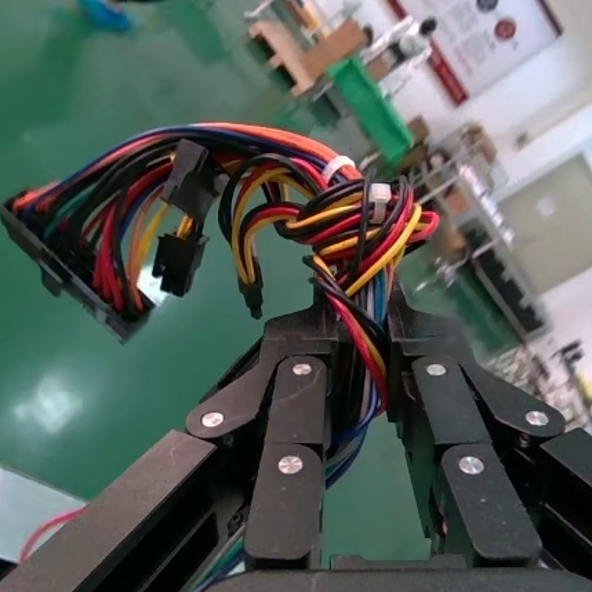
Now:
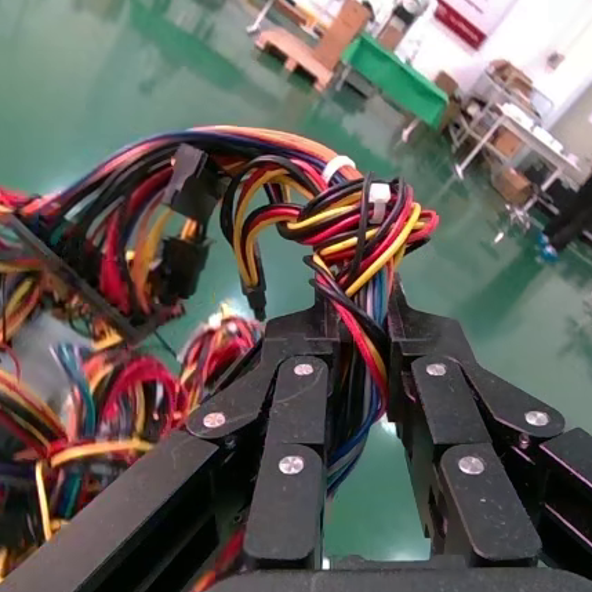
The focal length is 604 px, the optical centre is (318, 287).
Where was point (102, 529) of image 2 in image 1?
on the gripper
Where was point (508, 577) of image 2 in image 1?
on the gripper
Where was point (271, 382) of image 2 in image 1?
on the gripper
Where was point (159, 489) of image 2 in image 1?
on the gripper
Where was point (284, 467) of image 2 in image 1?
on the gripper
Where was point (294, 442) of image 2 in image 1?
on the gripper
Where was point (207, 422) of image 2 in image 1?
on the gripper
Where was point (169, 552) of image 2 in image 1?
on the gripper
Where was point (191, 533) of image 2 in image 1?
on the gripper
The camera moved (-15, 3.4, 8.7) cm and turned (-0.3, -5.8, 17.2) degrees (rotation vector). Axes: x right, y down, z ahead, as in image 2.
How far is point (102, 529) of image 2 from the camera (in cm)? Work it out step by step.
Same point in image 1: it moves with the camera, so can't triangulate
Depth by eye ~ 7.8 cm
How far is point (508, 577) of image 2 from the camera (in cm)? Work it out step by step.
Same point in image 1: it moves with the camera, so can't triangulate
Depth by eye ~ 6.4 cm
